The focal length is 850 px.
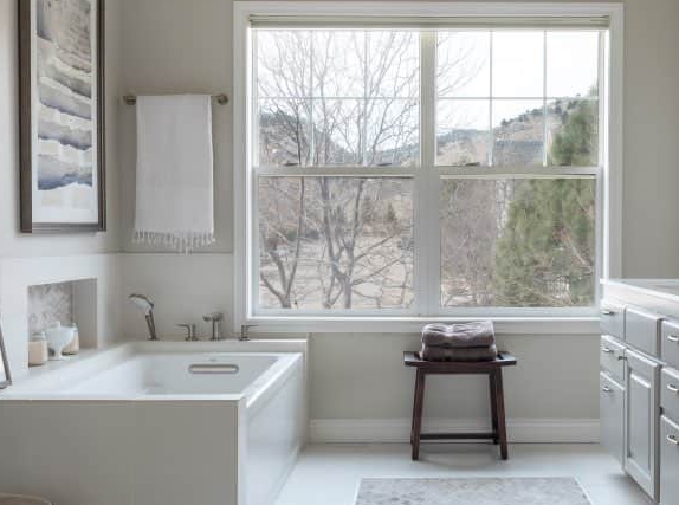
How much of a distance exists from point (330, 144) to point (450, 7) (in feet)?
2.99

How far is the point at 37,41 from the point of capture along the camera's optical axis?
3421 millimetres

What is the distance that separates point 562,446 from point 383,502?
4.00 ft

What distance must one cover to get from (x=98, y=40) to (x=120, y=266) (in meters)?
1.09

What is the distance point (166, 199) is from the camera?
4.28 m

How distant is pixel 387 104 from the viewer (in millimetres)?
4359

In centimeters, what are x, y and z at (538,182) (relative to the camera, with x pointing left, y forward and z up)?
(-103, 429, 36)

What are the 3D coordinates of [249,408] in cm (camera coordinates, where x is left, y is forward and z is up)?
(30, 284, -52)

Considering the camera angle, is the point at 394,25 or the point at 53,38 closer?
the point at 53,38

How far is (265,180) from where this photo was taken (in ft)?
14.5

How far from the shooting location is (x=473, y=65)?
4.31 meters

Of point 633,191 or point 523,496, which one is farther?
point 633,191

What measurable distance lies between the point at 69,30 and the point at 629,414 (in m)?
2.80

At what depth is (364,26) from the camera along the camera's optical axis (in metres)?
4.32

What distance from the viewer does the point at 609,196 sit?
165 inches

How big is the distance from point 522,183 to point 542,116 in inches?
14.2

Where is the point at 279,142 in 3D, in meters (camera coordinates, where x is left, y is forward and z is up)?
(0.30, 4.42, 0.56)

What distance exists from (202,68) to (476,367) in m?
2.03

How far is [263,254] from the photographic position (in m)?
4.43

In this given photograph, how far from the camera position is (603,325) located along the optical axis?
11.8 feet
